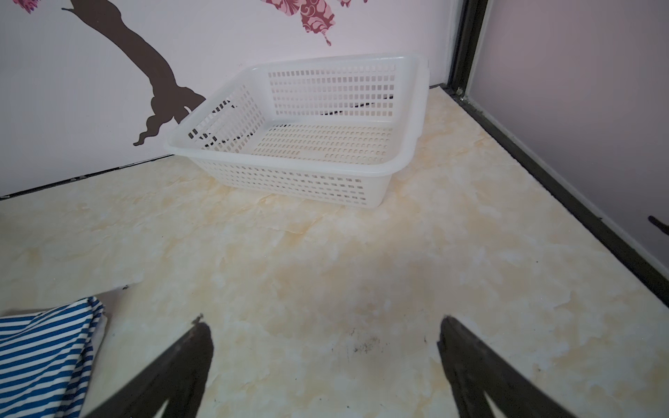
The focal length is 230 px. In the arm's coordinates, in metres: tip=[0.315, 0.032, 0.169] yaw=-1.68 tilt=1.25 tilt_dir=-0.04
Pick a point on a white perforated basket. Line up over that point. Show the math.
White perforated basket: pixel (310, 128)
Going straight down, the gripper lands at: (360, 392)
Offset right in the picture ≈ -0.054 m
Offset up in the picture ≈ 0.398 m
Picture right, in the arm's axes = (cos(yaw), sin(yaw)) = (cos(-1.68), sin(-1.68)) = (-0.109, -0.994)
Picture up, in the arm's axes = (-sin(yaw), cos(yaw)) = (0.994, -0.109)
Move = offset right · picture right + offset up · picture up = -0.054 · (-0.109, -0.994) + 0.398 · (0.994, -0.109) = (0.401, 0.010) m
New position = tip + move = (0.315, 0.032) + (0.401, 0.010) = (0.716, 0.042) m
Length of the move = √(0.401² + 0.010²) = 0.401 m
Lined up to begin with (within 0.02 m)? 0.401 ≥ 0.02, so no
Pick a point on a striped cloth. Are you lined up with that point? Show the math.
Striped cloth: pixel (47, 353)
Going straight down, the gripper lands at: (360, 392)
Offset right in the picture ≈ -0.342 m
Offset up in the picture ≈ 0.041 m
Picture right, in the arm's axes = (cos(yaw), sin(yaw)) = (cos(-1.68), sin(-1.68)) = (-0.109, -0.994)
Picture up, in the arm's axes = (-sin(yaw), cos(yaw)) = (0.994, -0.109)
Move = offset right · picture right + offset up · picture up = -0.342 · (-0.109, -0.994) + 0.041 · (0.994, -0.109) = (0.078, 0.335) m
New position = tip + move = (0.315, 0.032) + (0.078, 0.335) = (0.393, 0.367) m
Length of the move = √(0.078² + 0.335²) = 0.344 m
Lined up (within 0.02 m)? 0.344 ≥ 0.02, so no
